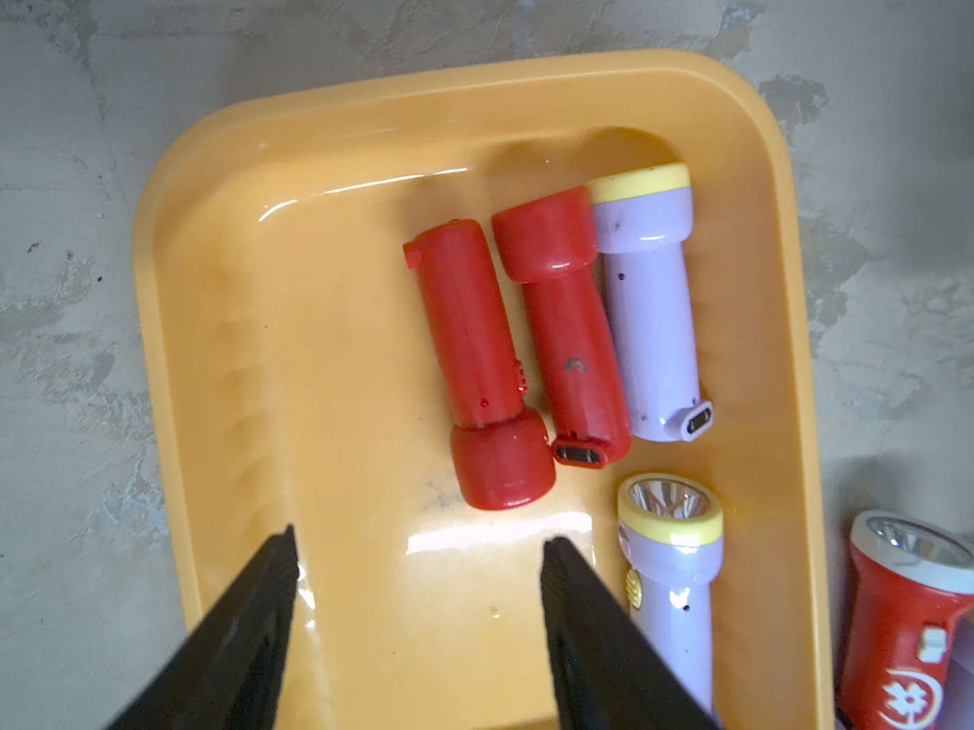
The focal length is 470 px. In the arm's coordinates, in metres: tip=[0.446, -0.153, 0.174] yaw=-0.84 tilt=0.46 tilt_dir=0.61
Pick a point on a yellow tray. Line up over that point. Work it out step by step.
Yellow tray: at (299, 388)
Going straight down, the gripper lands at: (409, 401)
Offset right in the picture ~ -0.056 m
Offset up in the picture ~ 0.007 m
Picture right, in the arm's axes = (cos(yaw), sin(yaw)) = (cos(-0.84), sin(-0.84)) = (0.667, -0.745)
Picture up, in the arm's axes = (-sin(yaw), cos(yaw)) = (0.745, 0.667)
Move = offset right * picture right + offset up * picture up = -0.056 * (0.667, -0.745) + 0.007 * (0.745, 0.667) = (-0.032, 0.046) m
Goal = tip + move = (0.446, -0.153) + (-0.032, 0.046) = (0.414, -0.107) m
Distance to move = sqrt((-0.032)**2 + 0.046**2) = 0.056 m
Lined up already (within 0.02 m)? 0.056 >= 0.02, so no
